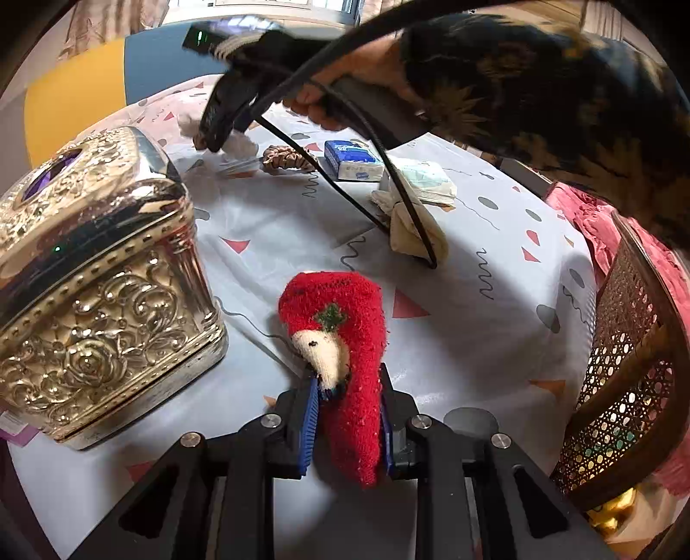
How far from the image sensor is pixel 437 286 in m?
0.186

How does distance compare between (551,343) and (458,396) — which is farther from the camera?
(551,343)

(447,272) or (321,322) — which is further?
(447,272)

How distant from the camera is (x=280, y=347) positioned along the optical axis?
140 millimetres

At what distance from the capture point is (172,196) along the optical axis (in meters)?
0.065

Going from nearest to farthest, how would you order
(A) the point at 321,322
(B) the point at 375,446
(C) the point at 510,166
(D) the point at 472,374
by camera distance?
(B) the point at 375,446 → (A) the point at 321,322 → (D) the point at 472,374 → (C) the point at 510,166

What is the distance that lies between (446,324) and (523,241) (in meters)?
0.202

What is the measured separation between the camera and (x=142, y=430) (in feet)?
0.309

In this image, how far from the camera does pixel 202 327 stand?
103 mm

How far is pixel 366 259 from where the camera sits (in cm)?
19.5

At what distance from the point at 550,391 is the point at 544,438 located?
0.037 m

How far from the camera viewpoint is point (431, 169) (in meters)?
0.259

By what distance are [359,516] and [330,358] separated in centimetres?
7.6

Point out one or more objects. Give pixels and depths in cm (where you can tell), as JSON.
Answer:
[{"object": "patterned tablecloth", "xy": [475, 224], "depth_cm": 26.0}, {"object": "rolled white cloth", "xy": [239, 144]}, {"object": "fuzzy red sock", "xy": [341, 328], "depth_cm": 11.3}, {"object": "brown scrunchie", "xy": [287, 159], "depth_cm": 26.0}, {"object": "ornate gold box", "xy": [95, 280]}, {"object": "folded beige cloth", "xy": [410, 233], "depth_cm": 18.9}]

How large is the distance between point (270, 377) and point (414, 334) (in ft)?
0.288

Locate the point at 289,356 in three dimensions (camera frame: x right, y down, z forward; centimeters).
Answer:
(-2.8, 2.9, 13.7)

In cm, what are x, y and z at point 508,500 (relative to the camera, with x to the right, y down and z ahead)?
(4.0, 4.7, 4.0)

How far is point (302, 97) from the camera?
0.163 meters
